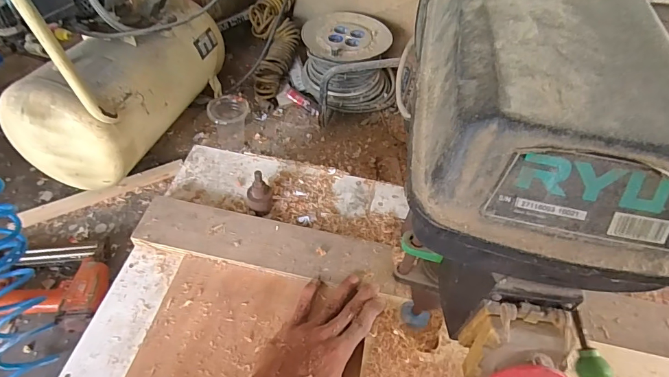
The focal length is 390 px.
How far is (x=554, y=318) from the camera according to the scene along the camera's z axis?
21.9cm

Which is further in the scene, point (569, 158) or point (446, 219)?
point (446, 219)

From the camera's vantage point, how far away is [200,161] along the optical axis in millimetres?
620

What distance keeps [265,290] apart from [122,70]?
482mm

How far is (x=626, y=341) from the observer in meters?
0.486

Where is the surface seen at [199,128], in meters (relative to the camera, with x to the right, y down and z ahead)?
(-0.336, -0.150, 0.964)

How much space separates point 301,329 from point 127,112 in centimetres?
49.4

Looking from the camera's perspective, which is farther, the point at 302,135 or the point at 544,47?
the point at 302,135

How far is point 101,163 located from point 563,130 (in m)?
0.728

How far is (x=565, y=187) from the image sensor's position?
17.4 cm

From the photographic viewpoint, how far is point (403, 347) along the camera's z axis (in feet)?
1.473

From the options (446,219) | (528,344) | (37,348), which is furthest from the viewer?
(37,348)

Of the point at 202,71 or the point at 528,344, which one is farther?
the point at 202,71

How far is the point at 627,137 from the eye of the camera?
6.49 inches

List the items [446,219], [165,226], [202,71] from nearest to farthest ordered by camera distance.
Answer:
1. [446,219]
2. [165,226]
3. [202,71]

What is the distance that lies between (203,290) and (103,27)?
56.8 centimetres

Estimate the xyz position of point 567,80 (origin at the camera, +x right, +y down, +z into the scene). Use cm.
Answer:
(11.0, -5.2, 18.8)

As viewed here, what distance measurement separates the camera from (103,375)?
429mm

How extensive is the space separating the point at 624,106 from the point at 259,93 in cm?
93.8

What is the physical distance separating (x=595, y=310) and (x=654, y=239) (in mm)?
406

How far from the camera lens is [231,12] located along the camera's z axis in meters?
1.141

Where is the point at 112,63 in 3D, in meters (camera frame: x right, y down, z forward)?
(-0.398, -0.223, 0.689)

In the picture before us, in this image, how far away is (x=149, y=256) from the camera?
51.9 centimetres
